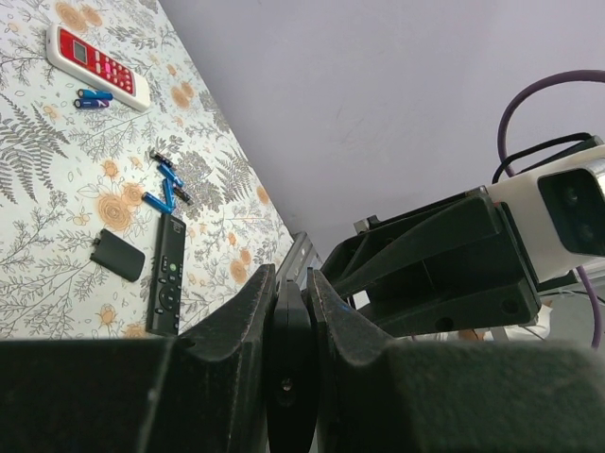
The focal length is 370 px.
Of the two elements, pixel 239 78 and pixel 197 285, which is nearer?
pixel 197 285

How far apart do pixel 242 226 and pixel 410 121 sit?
0.370 m

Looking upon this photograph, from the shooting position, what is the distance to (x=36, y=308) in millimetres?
308

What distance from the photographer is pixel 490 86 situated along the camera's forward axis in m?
0.636

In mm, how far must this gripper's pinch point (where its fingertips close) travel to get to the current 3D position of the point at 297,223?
693

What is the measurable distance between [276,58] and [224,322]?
707mm

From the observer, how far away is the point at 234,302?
0.102 metres

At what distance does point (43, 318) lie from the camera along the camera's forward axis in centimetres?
30.9

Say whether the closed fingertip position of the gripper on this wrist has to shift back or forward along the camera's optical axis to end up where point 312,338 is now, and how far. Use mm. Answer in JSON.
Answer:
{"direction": "back", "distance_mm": 59}

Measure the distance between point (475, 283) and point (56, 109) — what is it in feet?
1.428

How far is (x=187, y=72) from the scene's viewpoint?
2.176 ft

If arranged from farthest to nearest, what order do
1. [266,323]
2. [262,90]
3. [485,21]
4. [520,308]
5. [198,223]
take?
[262,90]
[485,21]
[198,223]
[520,308]
[266,323]

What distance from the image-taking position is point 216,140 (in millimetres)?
670

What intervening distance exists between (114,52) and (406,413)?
23.84 inches

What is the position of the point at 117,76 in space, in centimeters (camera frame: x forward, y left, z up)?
(46.9, 22.7, 19.6)

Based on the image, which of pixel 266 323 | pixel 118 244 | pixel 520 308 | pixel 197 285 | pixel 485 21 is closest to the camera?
pixel 266 323

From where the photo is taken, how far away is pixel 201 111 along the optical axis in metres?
0.657

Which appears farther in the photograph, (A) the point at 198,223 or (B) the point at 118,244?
(A) the point at 198,223

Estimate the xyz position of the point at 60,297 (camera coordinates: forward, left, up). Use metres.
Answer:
(0.327, 0.210, -0.061)

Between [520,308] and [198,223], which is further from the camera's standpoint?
[198,223]

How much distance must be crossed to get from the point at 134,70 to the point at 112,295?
13.50 inches

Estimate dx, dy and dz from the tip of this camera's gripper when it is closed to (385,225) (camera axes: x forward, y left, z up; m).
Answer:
(0.082, -0.058, 0.021)

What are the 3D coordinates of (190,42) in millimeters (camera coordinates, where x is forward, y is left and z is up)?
(723, 206, 368)

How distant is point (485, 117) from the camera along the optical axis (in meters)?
0.660

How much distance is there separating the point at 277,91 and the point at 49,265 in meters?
0.534

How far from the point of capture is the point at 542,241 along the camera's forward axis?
19.0 centimetres

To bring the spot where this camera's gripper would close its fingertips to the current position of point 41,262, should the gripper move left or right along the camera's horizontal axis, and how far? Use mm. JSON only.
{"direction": "left", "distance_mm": 223}
